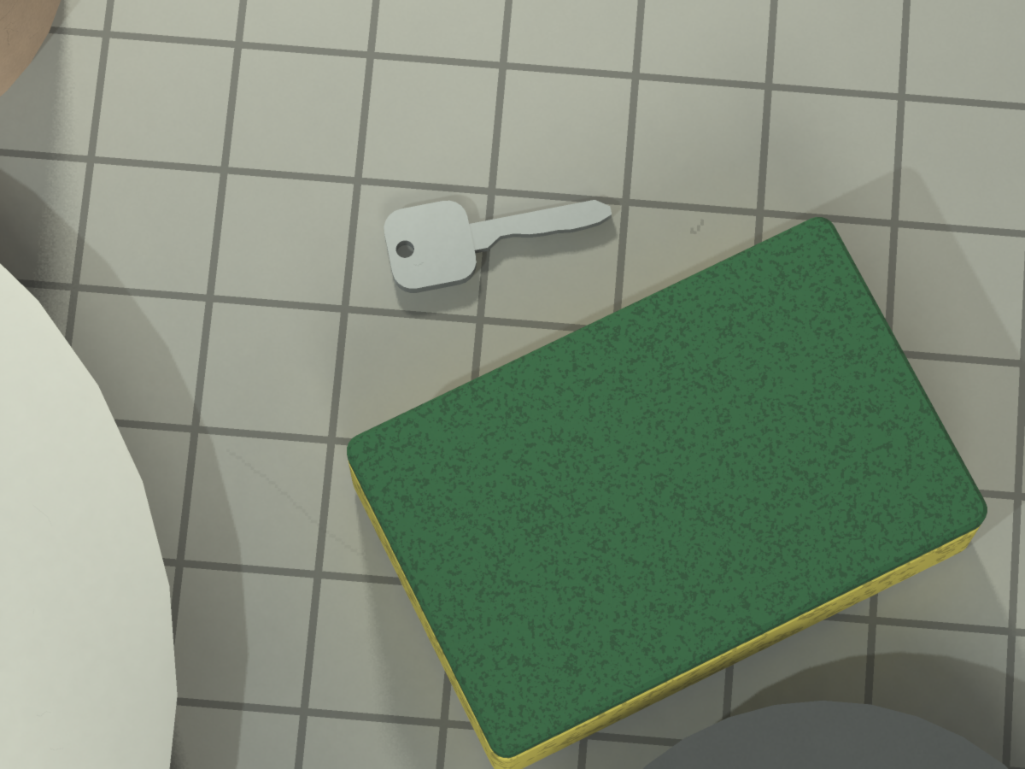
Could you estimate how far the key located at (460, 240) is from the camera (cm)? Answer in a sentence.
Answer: The camera sees the key located at (460, 240) at a depth of 70.6 cm.
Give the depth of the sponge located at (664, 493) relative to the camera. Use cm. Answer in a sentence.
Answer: The distance between the lens and the sponge located at (664, 493) is 66.5 cm.
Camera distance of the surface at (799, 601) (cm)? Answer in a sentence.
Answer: The range from the camera to the surface at (799, 601) is 65.9 cm.
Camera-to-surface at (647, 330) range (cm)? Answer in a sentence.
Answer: The distance between the lens and the surface at (647, 330) is 67.4 cm.
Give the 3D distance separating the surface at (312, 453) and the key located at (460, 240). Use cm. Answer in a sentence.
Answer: In the real scene, the surface at (312, 453) and the key located at (460, 240) are separated by 5.7 cm, point to point.
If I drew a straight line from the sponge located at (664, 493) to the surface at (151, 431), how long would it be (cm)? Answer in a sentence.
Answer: The 3D distance between the sponge located at (664, 493) and the surface at (151, 431) comes to 11.5 cm.
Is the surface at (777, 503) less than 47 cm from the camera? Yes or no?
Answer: No
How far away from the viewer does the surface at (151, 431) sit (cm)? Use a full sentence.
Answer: The camera's distance to the surface at (151, 431) comes out to 69.8 cm.
